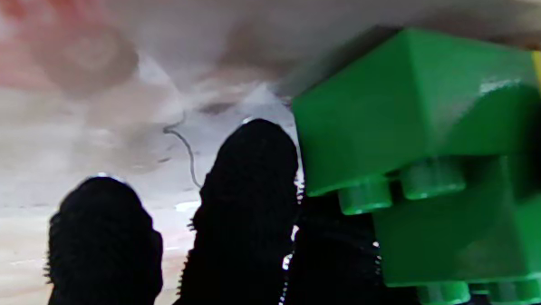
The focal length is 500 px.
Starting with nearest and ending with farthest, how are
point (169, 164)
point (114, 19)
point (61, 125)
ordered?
point (114, 19)
point (61, 125)
point (169, 164)

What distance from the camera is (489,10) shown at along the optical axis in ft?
0.251

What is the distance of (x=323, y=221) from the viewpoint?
10.3 centimetres

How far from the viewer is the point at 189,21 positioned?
6.8 cm

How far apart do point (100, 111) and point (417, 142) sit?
0.054 m

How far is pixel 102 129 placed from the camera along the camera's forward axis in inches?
3.75

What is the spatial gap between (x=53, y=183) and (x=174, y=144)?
3.4cm

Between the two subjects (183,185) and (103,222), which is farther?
(183,185)

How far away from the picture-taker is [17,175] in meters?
0.110

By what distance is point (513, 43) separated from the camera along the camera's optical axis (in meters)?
0.089

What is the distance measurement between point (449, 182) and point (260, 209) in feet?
0.106

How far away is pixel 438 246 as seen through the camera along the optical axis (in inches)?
3.32

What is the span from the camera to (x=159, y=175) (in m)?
0.129

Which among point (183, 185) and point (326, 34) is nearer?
point (326, 34)

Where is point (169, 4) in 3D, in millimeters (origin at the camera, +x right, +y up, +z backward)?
(-12, 18, -64)

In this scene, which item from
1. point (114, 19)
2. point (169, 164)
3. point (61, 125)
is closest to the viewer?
point (114, 19)

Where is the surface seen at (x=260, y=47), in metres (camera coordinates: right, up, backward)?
(-0.001, 0.016, -0.077)

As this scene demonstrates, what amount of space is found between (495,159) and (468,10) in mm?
23

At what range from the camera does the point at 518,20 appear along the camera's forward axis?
81 millimetres

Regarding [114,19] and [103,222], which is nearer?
[114,19]

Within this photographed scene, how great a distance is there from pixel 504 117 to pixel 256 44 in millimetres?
42

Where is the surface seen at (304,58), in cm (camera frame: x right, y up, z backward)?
(0.6, 1.5, -8.2)

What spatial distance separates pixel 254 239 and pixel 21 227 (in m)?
0.100
